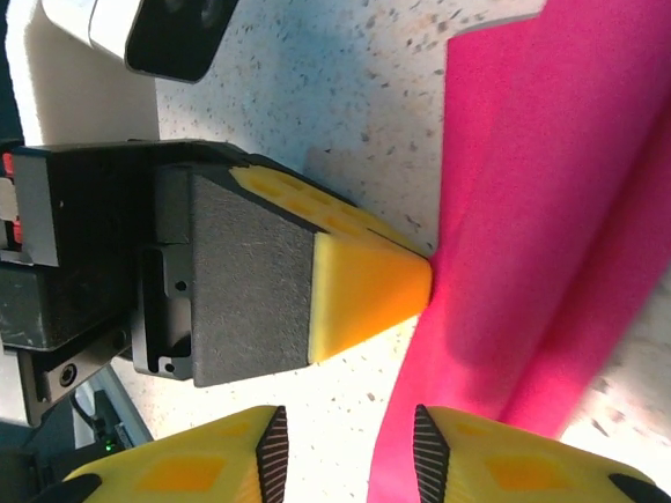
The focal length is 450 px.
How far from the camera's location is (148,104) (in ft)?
0.490

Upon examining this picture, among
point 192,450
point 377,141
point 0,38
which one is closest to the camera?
point 192,450

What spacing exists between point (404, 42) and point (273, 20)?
7.5 centimetres

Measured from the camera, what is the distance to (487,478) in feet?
0.202

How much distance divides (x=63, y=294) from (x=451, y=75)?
11.0 centimetres

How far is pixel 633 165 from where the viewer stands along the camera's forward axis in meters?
0.090

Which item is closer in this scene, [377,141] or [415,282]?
[415,282]

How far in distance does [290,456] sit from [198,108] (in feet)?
0.610

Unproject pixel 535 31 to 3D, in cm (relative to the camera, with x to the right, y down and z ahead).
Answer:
(4.3, -4.7, 9.7)

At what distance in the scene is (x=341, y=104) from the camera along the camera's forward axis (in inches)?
6.20

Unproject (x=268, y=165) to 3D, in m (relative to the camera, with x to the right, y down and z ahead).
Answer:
(-0.021, -0.027, 0.146)

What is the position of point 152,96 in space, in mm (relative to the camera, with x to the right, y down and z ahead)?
(-60, -51, 150)

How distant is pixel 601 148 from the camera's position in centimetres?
8.9

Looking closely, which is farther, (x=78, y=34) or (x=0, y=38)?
(x=0, y=38)

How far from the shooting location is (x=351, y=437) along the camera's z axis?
0.173m

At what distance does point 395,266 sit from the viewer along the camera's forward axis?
0.119 meters

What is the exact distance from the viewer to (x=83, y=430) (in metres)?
0.567

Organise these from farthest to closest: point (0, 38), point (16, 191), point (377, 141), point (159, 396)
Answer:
point (0, 38)
point (159, 396)
point (377, 141)
point (16, 191)

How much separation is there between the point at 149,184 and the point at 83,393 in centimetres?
57.8

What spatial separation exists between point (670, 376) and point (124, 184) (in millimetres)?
131

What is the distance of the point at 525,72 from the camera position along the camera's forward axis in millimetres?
99

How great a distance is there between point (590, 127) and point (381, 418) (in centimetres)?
11.4

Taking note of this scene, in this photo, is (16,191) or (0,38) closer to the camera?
(16,191)
